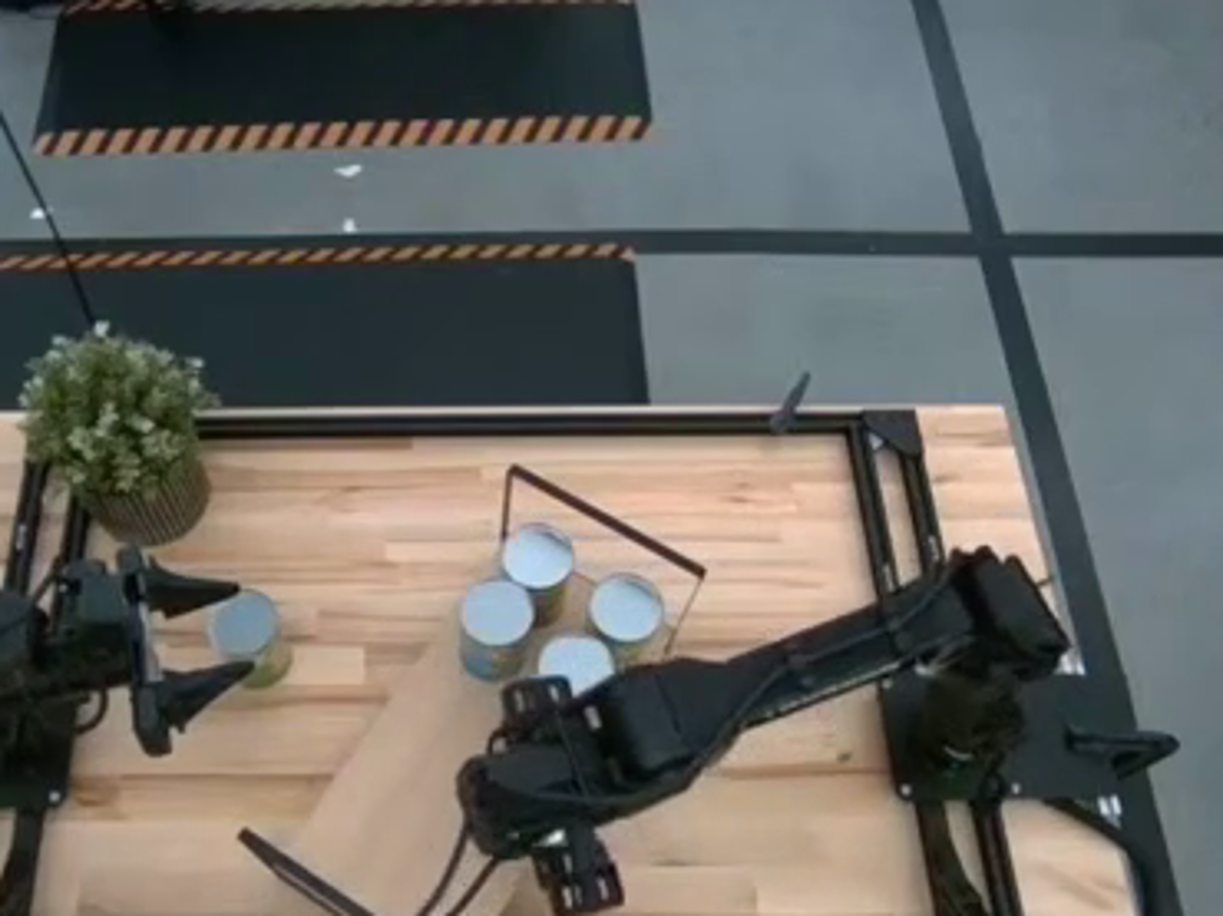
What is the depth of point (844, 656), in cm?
63.7
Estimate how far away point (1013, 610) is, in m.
0.674
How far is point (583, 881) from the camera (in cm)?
77.3
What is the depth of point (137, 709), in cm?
80.0
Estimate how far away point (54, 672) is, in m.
0.832
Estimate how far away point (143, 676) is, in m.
0.833
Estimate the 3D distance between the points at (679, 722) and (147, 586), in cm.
48.3
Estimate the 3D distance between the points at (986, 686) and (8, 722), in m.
0.776
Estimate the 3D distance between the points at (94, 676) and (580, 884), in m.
0.413
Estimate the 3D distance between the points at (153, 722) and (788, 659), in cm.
46.4
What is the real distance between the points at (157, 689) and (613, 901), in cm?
38.0
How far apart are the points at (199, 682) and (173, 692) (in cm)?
2.5
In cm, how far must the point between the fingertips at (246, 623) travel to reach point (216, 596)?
4.5
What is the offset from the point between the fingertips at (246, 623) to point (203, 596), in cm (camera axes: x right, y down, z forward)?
-4.2, -2.2, 2.3
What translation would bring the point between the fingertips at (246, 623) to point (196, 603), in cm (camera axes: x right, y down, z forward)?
-4.9, -1.6, 2.9
